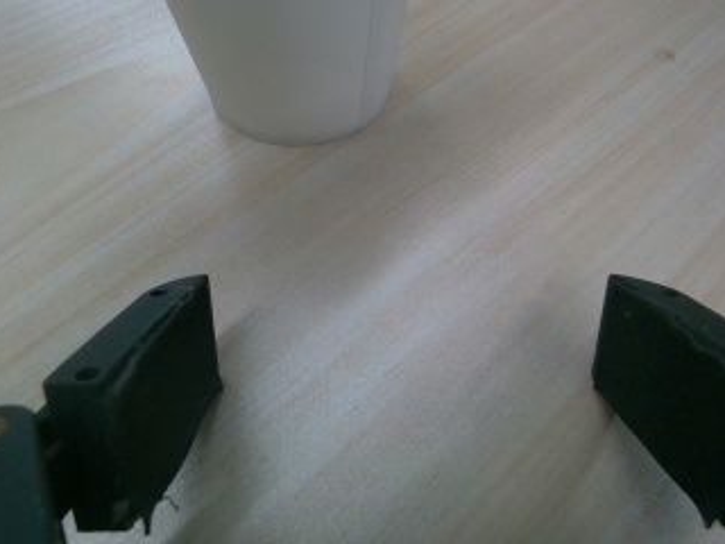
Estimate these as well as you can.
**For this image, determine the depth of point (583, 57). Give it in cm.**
15.5 centimetres.

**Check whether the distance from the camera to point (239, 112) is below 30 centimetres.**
Yes.

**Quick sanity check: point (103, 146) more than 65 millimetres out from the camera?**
Yes.

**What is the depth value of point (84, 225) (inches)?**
4.8 inches.

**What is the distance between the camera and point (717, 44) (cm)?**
15.8 centimetres.

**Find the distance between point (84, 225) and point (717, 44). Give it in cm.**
19.7 centimetres.

